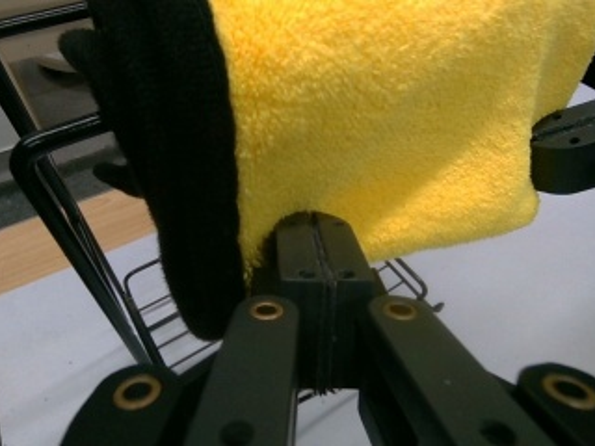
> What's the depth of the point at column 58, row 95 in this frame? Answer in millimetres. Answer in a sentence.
Relative to the camera, the point at column 58, row 95 sits at a depth of 1507 mm.
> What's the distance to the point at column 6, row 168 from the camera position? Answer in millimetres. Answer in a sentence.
The camera sees the point at column 6, row 168 at a depth of 1224 mm.
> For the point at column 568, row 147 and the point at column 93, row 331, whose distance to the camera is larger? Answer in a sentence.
Between the point at column 568, row 147 and the point at column 93, row 331, the object deeper in the scene is the point at column 93, row 331.
